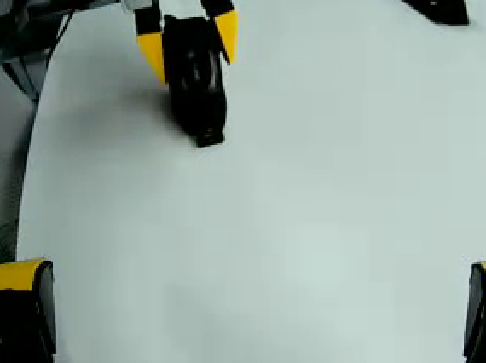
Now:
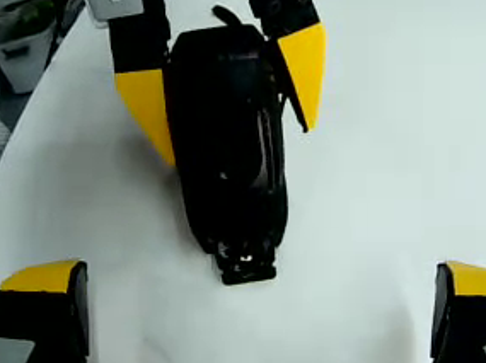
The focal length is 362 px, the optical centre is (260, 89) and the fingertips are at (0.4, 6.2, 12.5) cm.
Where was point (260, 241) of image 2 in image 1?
[214, 120]
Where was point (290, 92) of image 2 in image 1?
[221, 46]
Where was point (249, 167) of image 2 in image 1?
[210, 75]
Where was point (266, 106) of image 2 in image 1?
[212, 49]
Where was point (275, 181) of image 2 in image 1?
[222, 83]
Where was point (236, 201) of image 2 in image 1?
[199, 101]
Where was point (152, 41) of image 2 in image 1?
[154, 20]
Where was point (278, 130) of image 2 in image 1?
[218, 61]
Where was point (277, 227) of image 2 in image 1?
[221, 111]
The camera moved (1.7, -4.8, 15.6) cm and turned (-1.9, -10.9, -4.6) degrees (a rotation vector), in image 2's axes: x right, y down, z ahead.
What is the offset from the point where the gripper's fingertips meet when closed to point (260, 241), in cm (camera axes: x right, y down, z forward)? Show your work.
Match in image 1: (214, 120)
Lens distortion: too large to triangulate
Depth ≈ 14.1 cm
Right of the camera ≈ 0.0 cm
Down from the camera ≈ 6.3 cm
From the fingertips = (right, down, depth) − fingertips = (0.0, 6.3, 14.1) − (0.4, 6.2, 12.5) = (-0.4, 0.1, 1.6) cm
Between the fingers? no
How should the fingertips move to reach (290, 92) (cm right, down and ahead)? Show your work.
Match in image 1: (221, 46)
Lens distortion: small
With the camera's turn undone = (221, 46) rotated by (1.9, 10.9, 4.6) degrees = (294, 34)
Parallax in y = 34 − 92 = -58 px
Pixels from centre = 34 − 89 = -55 px
Depth = (focal length × move down − pixels from centre × move ahead) ÷ parallax = (362 × (-4.8) − (-55) × 15.6) ÷ (-58) = (-1737.6 − (-858)) ÷ (-58) = -879.6 ÷ (-58) = 15.2 cm
Right of the camera = (x − centre x) × depth ÷ focal length = (290 − 260) × 15.2 ÷ 362 = 1.3 cm
Down from the camera = (y − centre y) × depth ÷ focal length = (92 − 89) × 15.2 ÷ 362 = 0.1 cm
From the fingertips = (right, down, depth) − fingertips = (1.3, 0.1, 15.2) − (0.4, 6.2, 12.5) = (0.9, -6.1, 2.7) cm
Between the fingers? no
